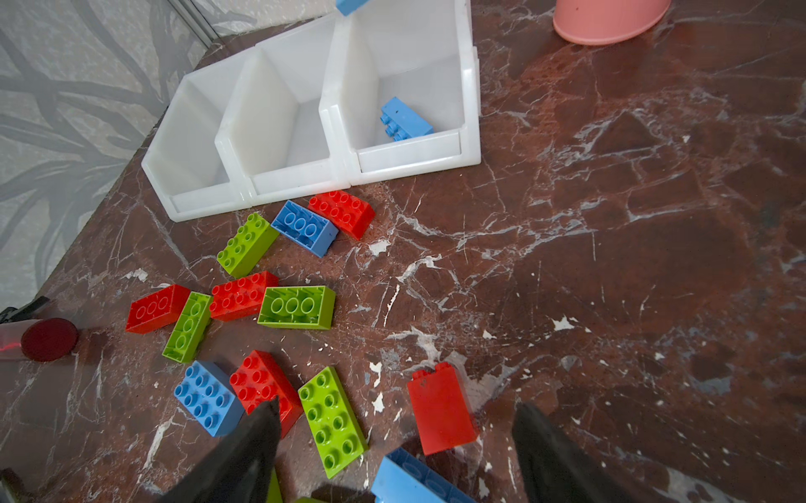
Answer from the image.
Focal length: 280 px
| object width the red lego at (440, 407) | 3 cm |
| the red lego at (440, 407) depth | 17 cm |
